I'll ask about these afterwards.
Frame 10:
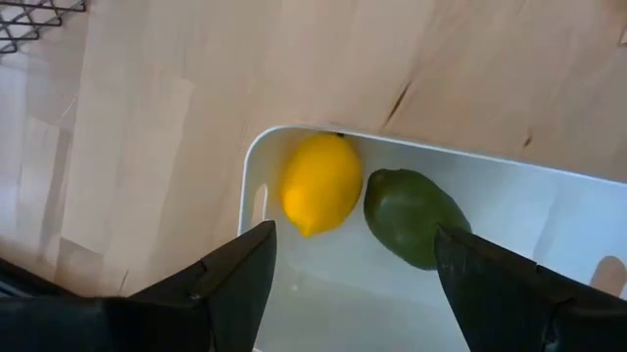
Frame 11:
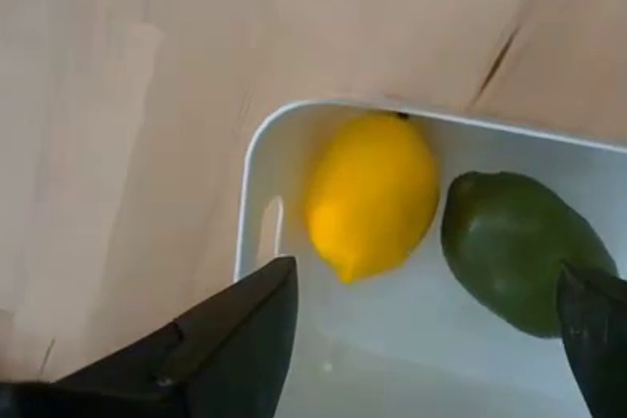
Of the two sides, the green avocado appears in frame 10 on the right.
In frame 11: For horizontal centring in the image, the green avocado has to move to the left.
